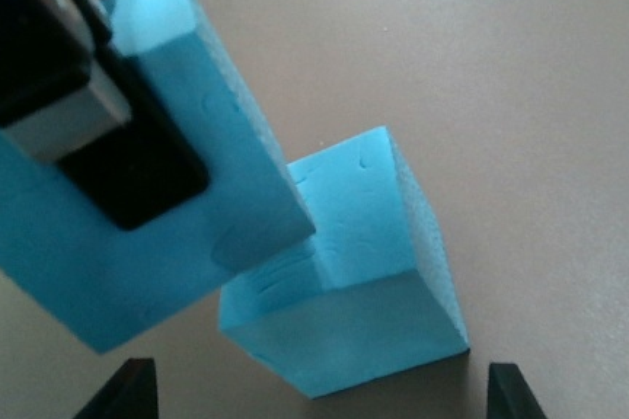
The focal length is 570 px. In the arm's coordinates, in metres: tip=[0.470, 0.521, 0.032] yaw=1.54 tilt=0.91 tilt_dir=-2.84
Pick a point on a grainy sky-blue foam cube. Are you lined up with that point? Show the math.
Grainy sky-blue foam cube: pixel (350, 309)
Spot straight below the gripper: (327, 374)
Error right in the image ≈ 0.011 m
Error up in the image ≈ 0.015 m
Image right, in the arm's axes = (cos(yaw), sin(yaw)) = (cos(1.54), sin(1.54)) = (0.031, 1.000)
Image up, in the arm's axes = (-sin(yaw), cos(yaw)) = (-1.000, 0.031)
Move = error right × image right + error up × image up = 0.011 × (0.031, 1.000) + 0.015 × (-1.000, 0.031) = (-0.015, 0.011) m
Goal = tip + move = (0.470, 0.521) + (-0.015, 0.011) = (0.455, 0.532) m
Length of the move = √((-0.015)² + 0.011²) = 0.019 m
Lined up (within 0.02 m)? 0.019 < 0.02, so yes
